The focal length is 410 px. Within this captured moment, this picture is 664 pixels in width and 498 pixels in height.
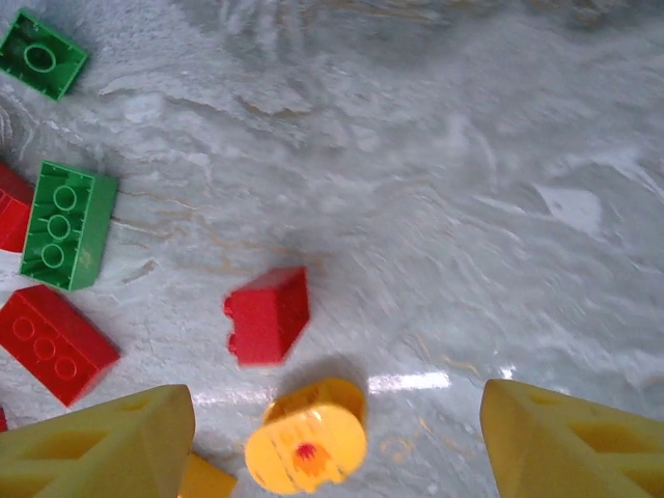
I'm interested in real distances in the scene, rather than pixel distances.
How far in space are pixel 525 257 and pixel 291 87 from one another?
0.151m

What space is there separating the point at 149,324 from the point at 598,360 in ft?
0.808

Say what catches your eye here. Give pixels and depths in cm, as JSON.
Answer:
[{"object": "lone red brick", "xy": [267, 314], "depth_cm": 16.0}, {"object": "long green brick", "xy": [58, 224], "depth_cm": 21.7}]

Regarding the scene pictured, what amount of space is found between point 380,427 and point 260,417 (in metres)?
0.068

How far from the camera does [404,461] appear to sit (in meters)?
0.226

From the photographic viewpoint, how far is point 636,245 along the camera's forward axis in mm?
201

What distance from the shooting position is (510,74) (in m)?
0.200

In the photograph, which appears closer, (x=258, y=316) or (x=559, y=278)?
(x=258, y=316)

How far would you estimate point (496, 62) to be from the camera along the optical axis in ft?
0.657

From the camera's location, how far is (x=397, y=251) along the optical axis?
0.705 feet

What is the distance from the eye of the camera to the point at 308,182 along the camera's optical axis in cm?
21.7

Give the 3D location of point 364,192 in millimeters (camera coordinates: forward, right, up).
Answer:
(214, 16, 30)

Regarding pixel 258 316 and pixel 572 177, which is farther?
pixel 572 177

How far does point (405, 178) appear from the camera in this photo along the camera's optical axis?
0.692 ft

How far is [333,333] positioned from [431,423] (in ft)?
0.240

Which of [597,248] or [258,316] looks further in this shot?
[597,248]

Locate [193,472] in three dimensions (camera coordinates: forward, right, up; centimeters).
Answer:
(22.6, -7.9, -12.5)

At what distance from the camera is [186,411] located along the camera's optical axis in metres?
0.090
